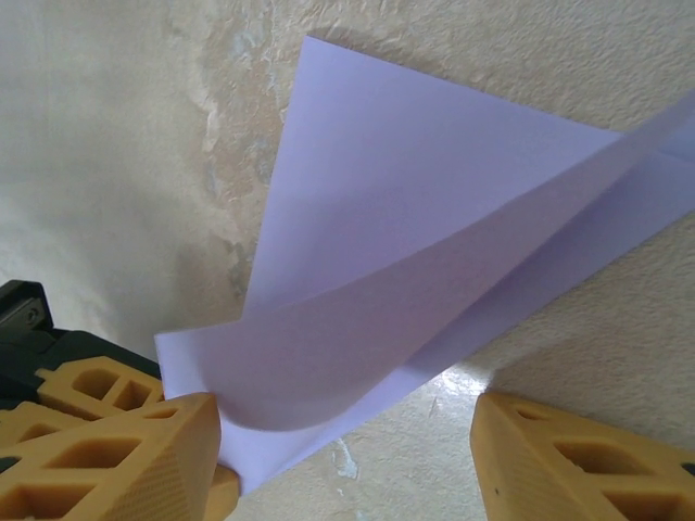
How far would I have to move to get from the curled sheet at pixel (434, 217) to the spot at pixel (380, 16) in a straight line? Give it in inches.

~1.7 inches

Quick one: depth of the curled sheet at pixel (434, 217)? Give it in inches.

~3.4 inches

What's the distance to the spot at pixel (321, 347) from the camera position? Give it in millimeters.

~97 millimeters

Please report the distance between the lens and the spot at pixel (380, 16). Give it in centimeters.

~8.7 centimeters

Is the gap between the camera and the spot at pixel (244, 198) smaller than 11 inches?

yes

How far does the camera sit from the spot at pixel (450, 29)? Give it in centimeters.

~8.0 centimeters

